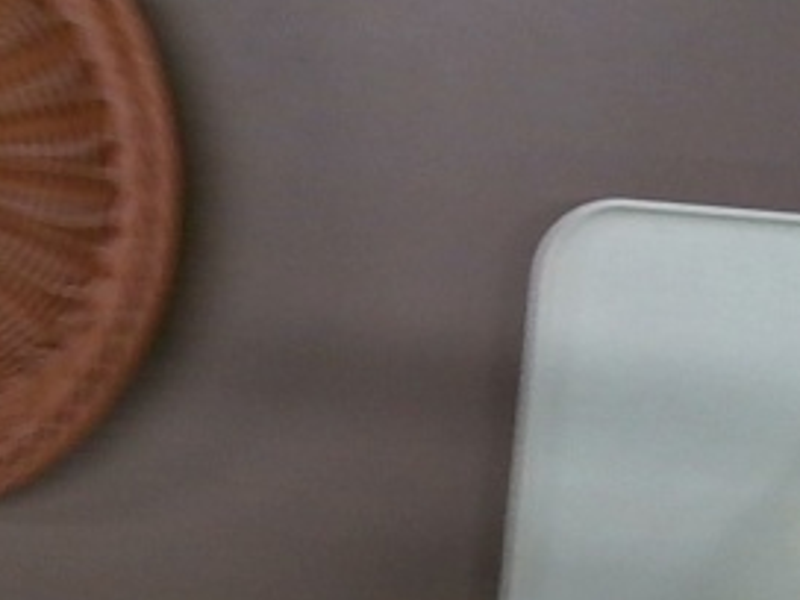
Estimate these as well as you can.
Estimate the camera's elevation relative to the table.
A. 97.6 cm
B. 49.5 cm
B
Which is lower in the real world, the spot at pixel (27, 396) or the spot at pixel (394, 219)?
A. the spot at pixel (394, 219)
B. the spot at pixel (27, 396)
A
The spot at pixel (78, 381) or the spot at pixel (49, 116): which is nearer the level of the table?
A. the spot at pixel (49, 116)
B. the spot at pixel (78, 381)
A
